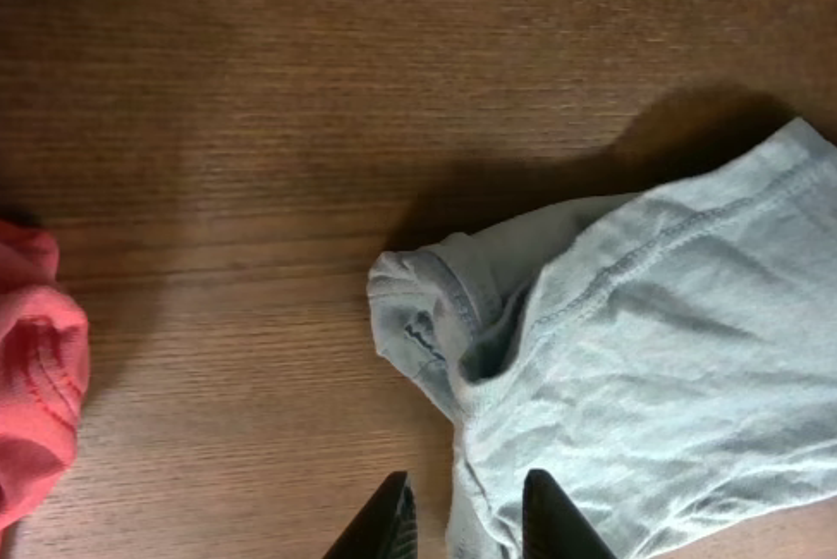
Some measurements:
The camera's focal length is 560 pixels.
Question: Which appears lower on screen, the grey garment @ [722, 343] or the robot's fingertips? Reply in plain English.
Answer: The robot's fingertips are lower in the picture.

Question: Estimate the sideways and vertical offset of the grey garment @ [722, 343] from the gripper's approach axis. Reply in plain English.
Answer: The sideways and vertical offset from the gripper's axis to the grey garment @ [722, 343] is 8.4 cm right and 2.2 cm down.

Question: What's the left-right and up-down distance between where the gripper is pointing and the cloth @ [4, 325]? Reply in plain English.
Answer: You point straight at the cloth @ [4, 325] after moving 8.7 cm left and 2.3 cm up.

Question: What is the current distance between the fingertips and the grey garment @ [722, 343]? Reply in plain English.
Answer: Measured at the fingertips, my distance to the grey garment @ [722, 343] is 12.5 cm.

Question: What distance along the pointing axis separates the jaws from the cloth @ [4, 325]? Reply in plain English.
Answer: In the gripper's forward direction, the gap from the tips to the cloth @ [4, 325] measures 2.0 cm.

